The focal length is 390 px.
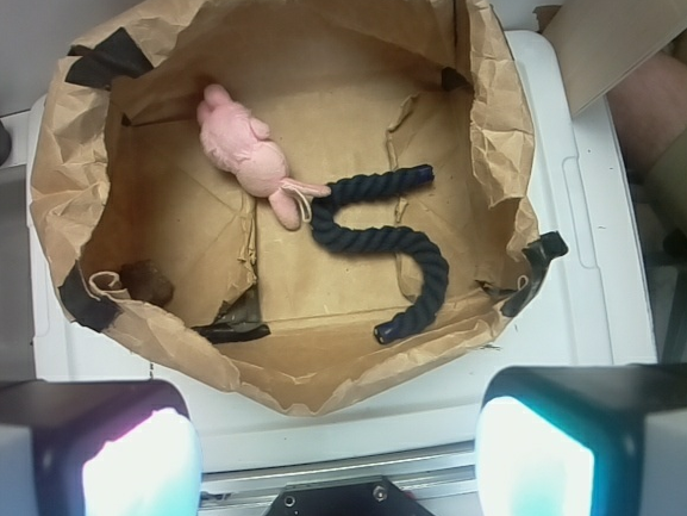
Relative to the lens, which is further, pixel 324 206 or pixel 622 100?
pixel 622 100

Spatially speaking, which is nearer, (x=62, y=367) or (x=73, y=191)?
(x=73, y=191)

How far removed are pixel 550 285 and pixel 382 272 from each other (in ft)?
0.392

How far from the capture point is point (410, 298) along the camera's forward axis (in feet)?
0.901

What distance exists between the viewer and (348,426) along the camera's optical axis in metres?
0.264

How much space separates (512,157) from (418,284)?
4.42 inches

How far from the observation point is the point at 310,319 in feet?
0.892

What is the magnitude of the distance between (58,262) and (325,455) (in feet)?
0.660

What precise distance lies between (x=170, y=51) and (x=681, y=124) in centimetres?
51.0

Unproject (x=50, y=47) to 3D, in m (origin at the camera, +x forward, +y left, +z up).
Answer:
(0.249, 0.204, 0.149)

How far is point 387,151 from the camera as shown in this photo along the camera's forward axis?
28.9cm

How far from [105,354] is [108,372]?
1.3 cm

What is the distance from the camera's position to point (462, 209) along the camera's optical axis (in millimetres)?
285

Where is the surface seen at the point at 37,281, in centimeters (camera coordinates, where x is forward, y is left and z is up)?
(26.9, 22.7, -1.7)

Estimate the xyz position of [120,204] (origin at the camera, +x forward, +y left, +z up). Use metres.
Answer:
(0.270, 0.159, 0.039)

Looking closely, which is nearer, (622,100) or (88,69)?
(88,69)

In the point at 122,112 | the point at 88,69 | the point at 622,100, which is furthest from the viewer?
the point at 622,100

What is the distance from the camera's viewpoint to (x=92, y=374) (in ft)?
0.864

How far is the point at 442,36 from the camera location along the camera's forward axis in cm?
20.9

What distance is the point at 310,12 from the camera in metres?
0.241

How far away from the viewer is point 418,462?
0.261m

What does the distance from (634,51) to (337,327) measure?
0.251 meters

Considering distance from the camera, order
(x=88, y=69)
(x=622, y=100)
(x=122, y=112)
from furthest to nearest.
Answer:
(x=622, y=100) → (x=122, y=112) → (x=88, y=69)
